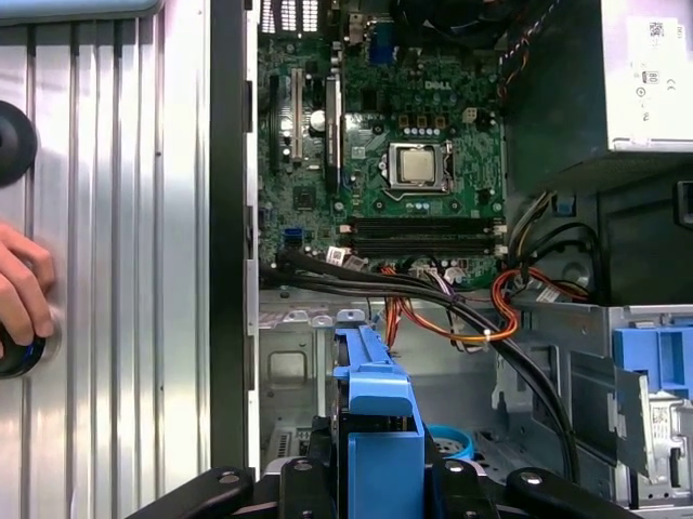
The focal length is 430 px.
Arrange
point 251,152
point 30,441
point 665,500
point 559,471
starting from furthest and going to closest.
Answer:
point 30,441, point 559,471, point 665,500, point 251,152

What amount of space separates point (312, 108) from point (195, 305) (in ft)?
0.71

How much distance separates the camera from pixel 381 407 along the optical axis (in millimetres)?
113

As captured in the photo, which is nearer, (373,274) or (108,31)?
(373,274)

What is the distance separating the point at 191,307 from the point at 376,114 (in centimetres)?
25.8

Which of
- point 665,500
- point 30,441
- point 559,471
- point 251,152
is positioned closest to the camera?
point 251,152

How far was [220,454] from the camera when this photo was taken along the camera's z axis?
238mm

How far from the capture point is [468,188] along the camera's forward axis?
0.42 meters

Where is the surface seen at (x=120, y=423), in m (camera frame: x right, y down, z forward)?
(-0.213, 0.149, 0.399)

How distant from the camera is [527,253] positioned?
40.9 centimetres

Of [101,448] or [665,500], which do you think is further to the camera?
[101,448]

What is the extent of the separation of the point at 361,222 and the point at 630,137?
21.8 cm

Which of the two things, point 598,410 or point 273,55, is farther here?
point 273,55

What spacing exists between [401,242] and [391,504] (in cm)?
31.2

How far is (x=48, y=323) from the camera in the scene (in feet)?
1.22

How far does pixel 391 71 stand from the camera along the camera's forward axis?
419 mm

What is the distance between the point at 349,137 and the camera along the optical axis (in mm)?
411

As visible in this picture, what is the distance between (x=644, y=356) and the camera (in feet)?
0.87

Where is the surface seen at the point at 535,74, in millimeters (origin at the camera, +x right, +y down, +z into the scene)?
(167, -170, 377)

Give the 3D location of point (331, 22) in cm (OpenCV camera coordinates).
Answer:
(-1.3, -21.7, 37.9)

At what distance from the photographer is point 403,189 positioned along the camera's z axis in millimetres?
410

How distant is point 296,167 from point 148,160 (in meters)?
0.14

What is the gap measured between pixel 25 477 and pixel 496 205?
0.51m
